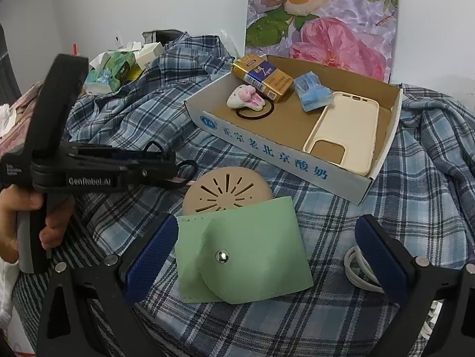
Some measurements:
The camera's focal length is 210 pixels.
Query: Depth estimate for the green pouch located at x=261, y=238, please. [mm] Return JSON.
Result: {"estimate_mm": 137}
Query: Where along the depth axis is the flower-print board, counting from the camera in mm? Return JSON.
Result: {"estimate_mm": 288}
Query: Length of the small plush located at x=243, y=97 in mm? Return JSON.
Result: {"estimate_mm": 47}
